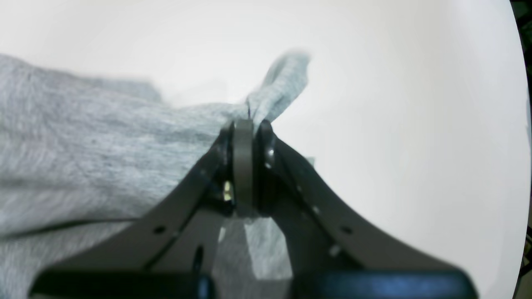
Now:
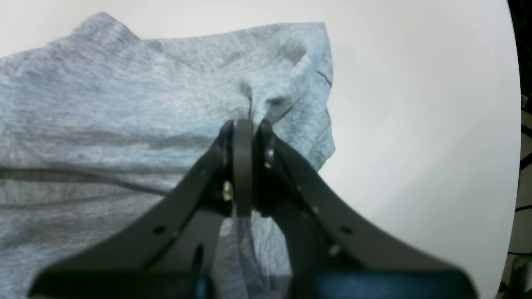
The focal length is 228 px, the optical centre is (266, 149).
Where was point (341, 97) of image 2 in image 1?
hidden
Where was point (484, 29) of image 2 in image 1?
[485, 194]
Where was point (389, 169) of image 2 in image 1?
out of view
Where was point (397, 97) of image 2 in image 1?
hidden
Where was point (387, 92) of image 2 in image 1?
hidden
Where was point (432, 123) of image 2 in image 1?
out of view
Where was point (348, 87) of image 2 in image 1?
hidden
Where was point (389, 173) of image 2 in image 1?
out of view
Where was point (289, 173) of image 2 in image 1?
on the gripper
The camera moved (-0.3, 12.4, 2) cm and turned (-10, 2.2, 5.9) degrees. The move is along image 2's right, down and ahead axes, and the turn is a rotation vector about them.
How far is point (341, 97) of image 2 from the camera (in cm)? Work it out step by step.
Same point in image 1: hidden, so can't triangulate
Estimated depth ≈ 20.0 cm
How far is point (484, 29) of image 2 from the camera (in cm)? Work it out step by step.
Same point in image 1: (485, 194)
Lens distortion: small
With the camera's turn undone = (485, 194) rotated by (10, -2.2, -5.9) degrees = (468, 132)
Shift in y = 132 - 29 = 103 px
Pixels from centre = 132 - 149 = -17 px
Depth = (focal length · move down - pixels from centre · move ahead) / shift = (228 · 12.4 - (-17) · 2) / 103 = (2827.2 - (-34)) / 103 = 2861.2 / 103 = 27.8 cm
